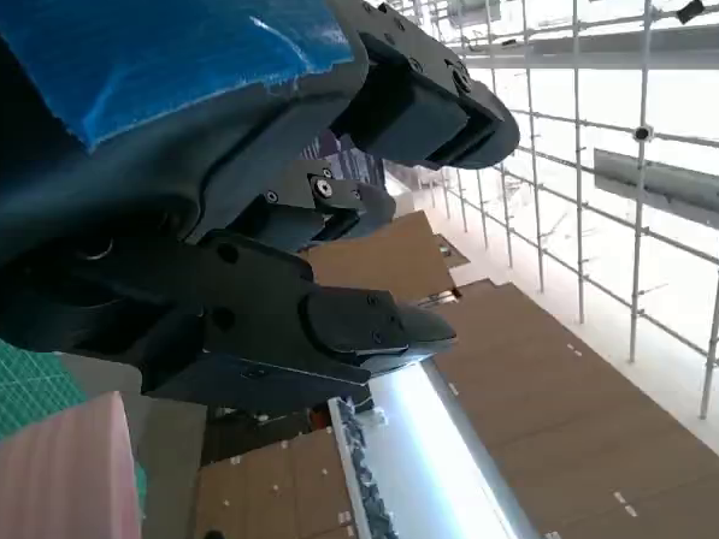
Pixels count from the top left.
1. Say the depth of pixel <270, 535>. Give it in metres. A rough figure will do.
2.1
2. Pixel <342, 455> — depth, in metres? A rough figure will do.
2.4
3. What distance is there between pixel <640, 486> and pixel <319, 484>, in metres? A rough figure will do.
1.4
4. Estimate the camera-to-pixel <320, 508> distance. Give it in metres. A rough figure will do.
2.1
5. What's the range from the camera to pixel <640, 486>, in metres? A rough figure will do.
2.0
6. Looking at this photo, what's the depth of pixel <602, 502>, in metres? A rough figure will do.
2.0
